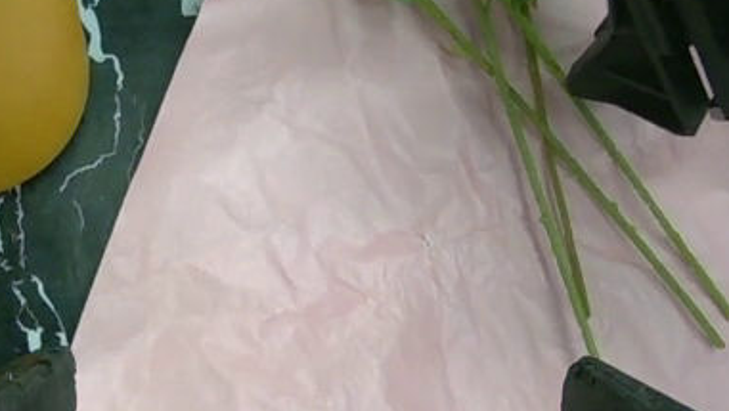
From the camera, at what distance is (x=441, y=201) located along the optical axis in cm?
44.5

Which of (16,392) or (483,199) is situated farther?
(483,199)

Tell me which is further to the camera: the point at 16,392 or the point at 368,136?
the point at 368,136

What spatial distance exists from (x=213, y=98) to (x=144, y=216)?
0.068 m

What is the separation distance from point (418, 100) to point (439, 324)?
120mm

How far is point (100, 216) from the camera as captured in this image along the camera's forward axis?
0.400 meters

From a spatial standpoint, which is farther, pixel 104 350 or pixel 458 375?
pixel 458 375

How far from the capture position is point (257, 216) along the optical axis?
41.8 cm

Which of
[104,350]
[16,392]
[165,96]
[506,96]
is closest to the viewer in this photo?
[16,392]

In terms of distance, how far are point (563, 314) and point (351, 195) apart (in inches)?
5.30

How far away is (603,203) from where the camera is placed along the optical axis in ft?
1.533

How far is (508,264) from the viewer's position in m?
0.450

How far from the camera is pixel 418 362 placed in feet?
1.397

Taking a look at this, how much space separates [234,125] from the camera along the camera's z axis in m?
0.419

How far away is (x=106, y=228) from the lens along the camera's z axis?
40.0cm

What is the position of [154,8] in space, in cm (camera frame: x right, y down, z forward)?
(-10.8, -10.0, 42.7)

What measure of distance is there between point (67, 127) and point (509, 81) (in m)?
0.236

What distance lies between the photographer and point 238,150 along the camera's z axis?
41.9 cm

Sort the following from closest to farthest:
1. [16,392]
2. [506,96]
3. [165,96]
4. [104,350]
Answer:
1. [16,392]
2. [104,350]
3. [165,96]
4. [506,96]

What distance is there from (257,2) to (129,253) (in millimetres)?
140

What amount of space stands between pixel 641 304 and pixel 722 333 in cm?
5.5

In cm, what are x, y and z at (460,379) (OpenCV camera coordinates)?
(5.0, 9.2, 43.1)

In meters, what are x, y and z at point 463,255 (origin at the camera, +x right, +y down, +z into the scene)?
(0.053, 0.027, 0.444)
